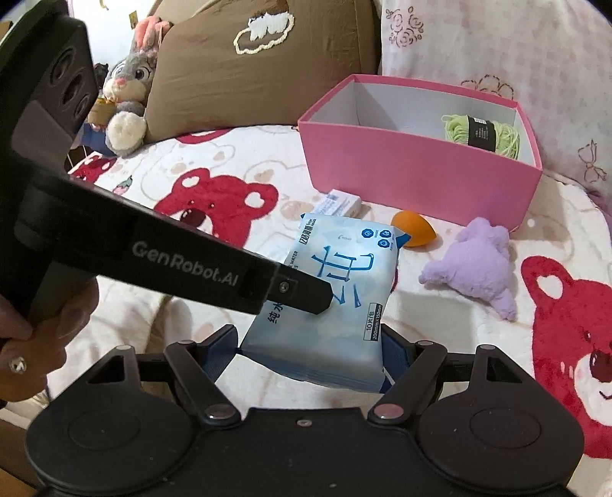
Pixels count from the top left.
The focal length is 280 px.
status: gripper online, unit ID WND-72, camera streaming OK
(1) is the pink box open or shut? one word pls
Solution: open
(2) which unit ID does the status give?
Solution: Unit ID WND-72
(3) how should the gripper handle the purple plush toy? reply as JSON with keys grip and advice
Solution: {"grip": "gentle", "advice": "Close slowly around the body; it's soft and will squash, so light force is enough."}
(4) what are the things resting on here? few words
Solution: a white blanket with red bears
(5) Identify whichever of the point at x=415, y=279 and the point at x=310, y=304 lies farther from the camera.
Solution: The farther one is the point at x=415, y=279.
